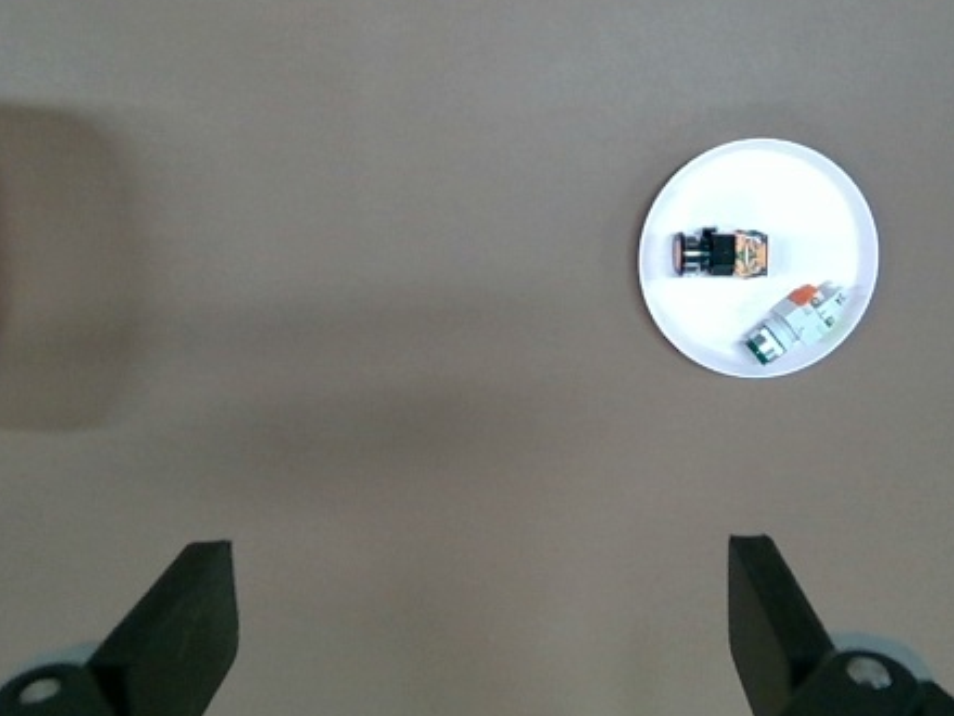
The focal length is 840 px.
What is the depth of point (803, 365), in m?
0.647
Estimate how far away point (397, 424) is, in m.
0.669
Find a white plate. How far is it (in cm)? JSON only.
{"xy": [779, 189], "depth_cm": 64.9}
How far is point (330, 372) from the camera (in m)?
0.664
